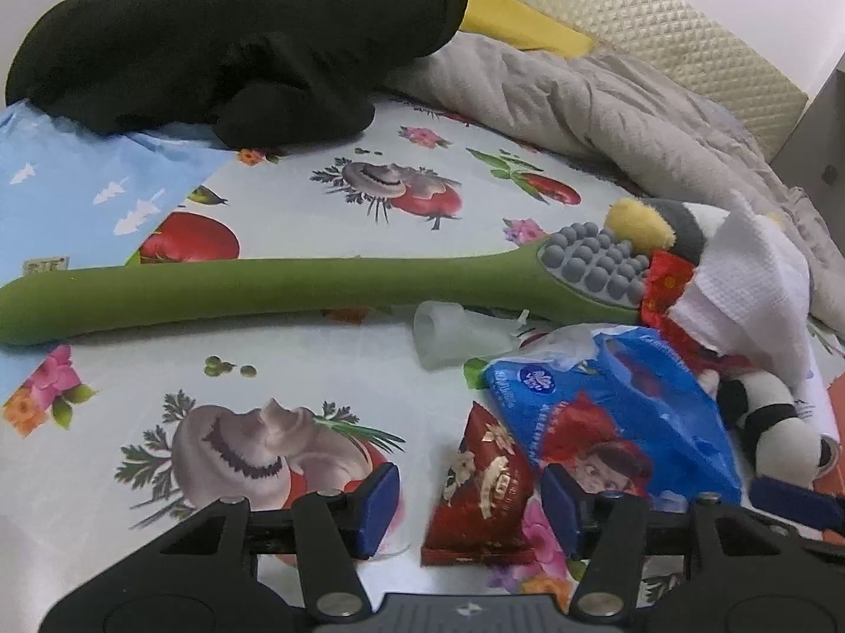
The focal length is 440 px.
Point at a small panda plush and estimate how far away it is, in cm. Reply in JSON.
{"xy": [785, 448], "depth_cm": 25.6}
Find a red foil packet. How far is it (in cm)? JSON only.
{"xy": [487, 491], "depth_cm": 17.2}
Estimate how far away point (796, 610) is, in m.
0.048
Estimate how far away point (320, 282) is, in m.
0.215
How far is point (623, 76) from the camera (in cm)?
84.5
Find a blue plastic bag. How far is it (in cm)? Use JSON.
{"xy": [615, 408], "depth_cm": 20.2}
